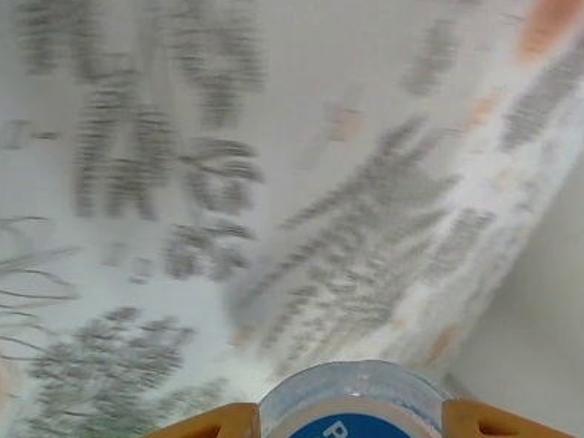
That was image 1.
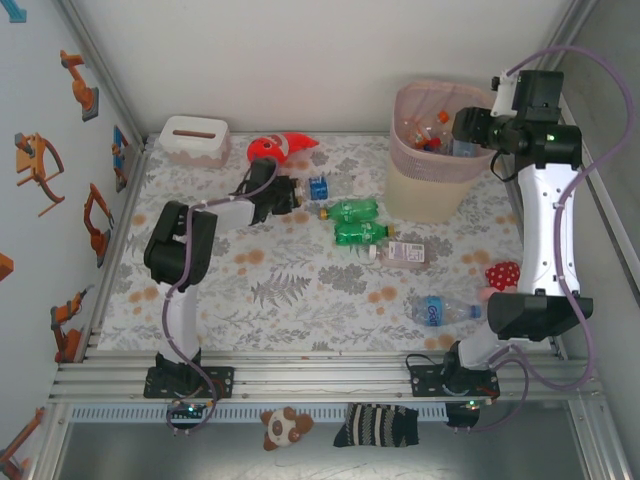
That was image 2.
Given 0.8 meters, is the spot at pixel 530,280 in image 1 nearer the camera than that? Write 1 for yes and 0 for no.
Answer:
1
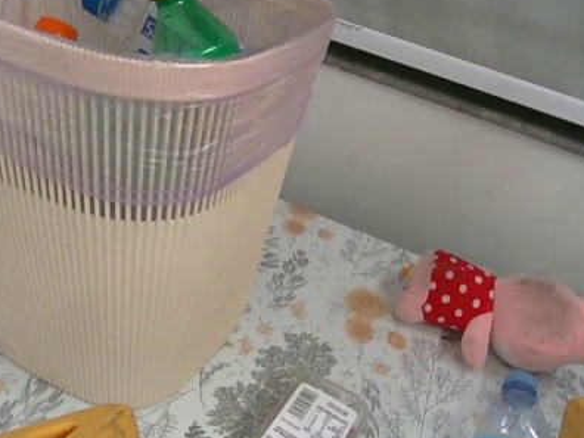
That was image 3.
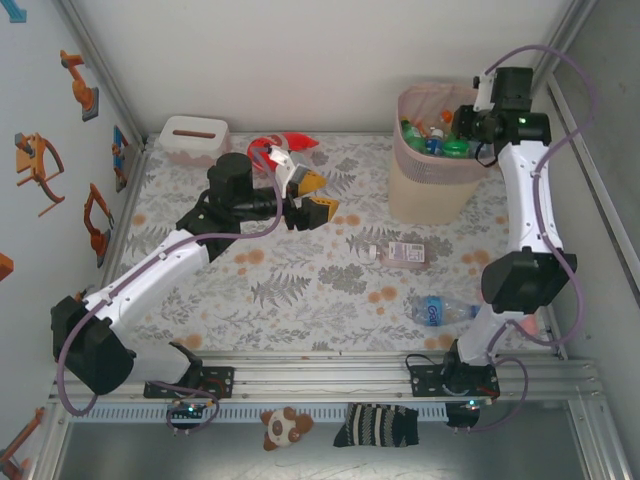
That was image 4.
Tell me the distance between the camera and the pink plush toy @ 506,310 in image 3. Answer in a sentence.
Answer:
Its depth is about 0.560 meters.
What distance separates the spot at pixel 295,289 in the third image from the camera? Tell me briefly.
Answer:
Estimated at 0.619 meters.
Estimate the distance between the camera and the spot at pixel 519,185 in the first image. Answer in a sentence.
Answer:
That's 0.288 meters.
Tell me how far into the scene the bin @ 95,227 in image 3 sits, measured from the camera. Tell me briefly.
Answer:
0.341 meters or so.
